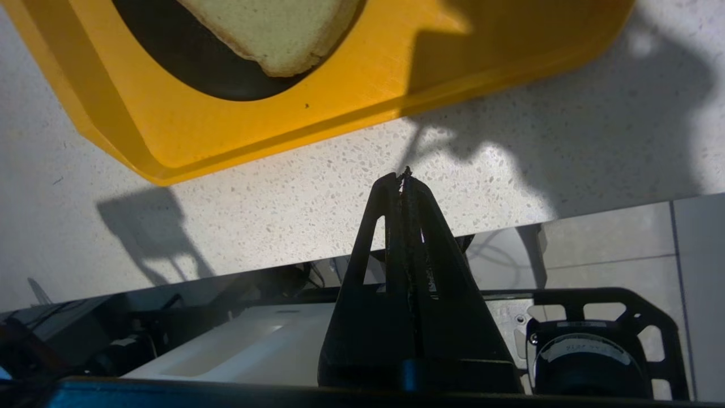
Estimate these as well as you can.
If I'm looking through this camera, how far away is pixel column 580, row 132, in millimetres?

The depth of pixel column 580, row 132 is 214 mm.

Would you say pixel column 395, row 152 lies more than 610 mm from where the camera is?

nope

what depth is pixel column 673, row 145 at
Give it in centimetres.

Looking through the camera, pixel column 673, row 145 is about 20.2 cm away.

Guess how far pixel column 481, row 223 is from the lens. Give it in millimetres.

Pixel column 481, row 223 has a depth from the camera of 258 mm.

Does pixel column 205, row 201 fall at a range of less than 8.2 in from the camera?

nope

